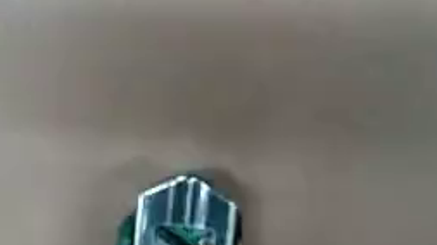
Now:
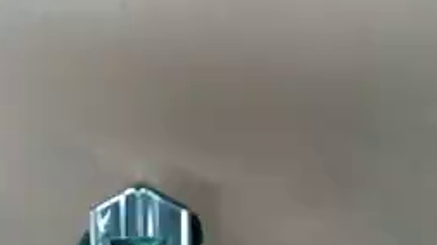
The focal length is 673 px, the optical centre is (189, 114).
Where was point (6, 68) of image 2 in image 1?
out of view
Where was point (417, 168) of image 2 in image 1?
out of view
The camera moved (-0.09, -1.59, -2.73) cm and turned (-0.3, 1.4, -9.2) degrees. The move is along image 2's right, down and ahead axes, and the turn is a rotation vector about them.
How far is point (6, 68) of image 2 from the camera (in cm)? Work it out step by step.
Match in image 1: out of view, so can't triangulate
Estimated depth ≈ 17.3 cm
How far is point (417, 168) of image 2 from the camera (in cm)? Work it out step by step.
Match in image 1: out of view, so can't triangulate
Estimated depth ≈ 17.6 cm
